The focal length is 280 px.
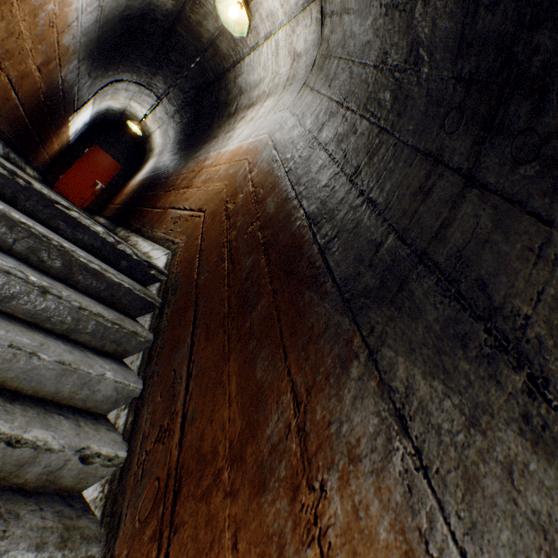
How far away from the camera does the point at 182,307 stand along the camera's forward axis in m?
1.68

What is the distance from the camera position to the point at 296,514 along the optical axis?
0.68m

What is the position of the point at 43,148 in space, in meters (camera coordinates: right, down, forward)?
(-4.89, -2.70, 5.79)

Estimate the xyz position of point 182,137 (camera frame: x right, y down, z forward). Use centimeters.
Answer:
(-209, -307, 605)

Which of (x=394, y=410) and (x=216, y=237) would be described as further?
(x=216, y=237)

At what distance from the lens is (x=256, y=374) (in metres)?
1.02

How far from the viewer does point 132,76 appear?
5.73 m

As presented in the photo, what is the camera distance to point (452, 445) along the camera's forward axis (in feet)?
1.89

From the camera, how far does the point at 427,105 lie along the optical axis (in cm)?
122

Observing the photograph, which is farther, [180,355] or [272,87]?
[272,87]

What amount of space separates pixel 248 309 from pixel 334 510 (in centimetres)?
78

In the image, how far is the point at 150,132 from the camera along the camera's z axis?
823 centimetres

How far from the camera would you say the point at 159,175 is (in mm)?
5477

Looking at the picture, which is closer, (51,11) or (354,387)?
(354,387)

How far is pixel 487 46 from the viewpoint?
1011 mm

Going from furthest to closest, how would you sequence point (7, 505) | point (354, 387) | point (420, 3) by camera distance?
point (420, 3), point (7, 505), point (354, 387)

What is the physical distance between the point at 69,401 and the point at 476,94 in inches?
81.1

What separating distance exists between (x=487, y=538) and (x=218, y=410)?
0.80m

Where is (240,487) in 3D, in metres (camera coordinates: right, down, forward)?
(-0.11, 0.61, 0.81)

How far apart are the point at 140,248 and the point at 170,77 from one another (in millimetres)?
4479

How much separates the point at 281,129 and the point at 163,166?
4.45 m

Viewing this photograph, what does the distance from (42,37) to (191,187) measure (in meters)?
1.72

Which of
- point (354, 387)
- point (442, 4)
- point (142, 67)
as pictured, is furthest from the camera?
point (142, 67)
